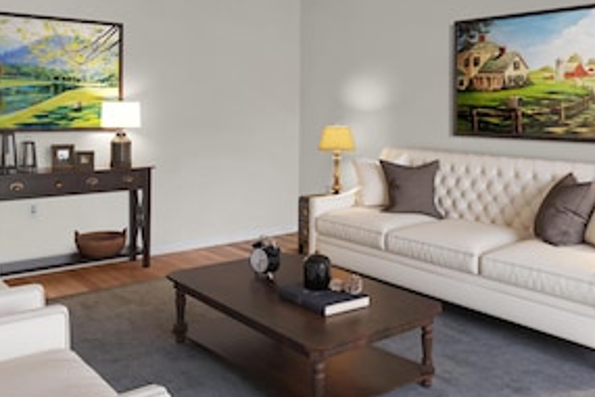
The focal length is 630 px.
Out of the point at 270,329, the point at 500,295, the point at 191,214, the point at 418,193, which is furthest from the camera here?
the point at 191,214

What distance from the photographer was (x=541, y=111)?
432 centimetres

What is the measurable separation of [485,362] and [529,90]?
199 centimetres

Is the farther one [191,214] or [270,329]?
[191,214]

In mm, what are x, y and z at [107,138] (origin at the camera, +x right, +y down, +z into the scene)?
(-1585, -520, 5270)

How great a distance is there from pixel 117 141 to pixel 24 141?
2.27 feet

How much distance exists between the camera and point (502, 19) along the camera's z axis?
446 centimetres

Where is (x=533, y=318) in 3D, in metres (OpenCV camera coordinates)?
(1.28, 0.63, 3.50)

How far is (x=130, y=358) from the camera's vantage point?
3458 millimetres

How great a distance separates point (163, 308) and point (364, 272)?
139cm

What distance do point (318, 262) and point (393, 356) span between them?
2.07 feet

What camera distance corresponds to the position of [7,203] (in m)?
4.94

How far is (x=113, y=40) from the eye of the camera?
509 centimetres

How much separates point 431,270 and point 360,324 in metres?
1.30

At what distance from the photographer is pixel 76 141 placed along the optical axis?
510 centimetres

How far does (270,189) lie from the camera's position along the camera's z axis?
248 inches

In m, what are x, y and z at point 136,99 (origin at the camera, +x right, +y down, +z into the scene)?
(-1.37, -0.87, 5.32)

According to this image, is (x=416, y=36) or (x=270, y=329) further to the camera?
(x=416, y=36)

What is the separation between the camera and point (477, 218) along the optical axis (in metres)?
4.55

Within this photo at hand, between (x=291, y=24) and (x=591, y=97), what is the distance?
3195 mm

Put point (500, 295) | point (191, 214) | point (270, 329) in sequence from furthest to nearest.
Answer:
point (191, 214), point (500, 295), point (270, 329)

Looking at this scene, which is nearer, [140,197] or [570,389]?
[570,389]

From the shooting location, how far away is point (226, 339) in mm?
3531
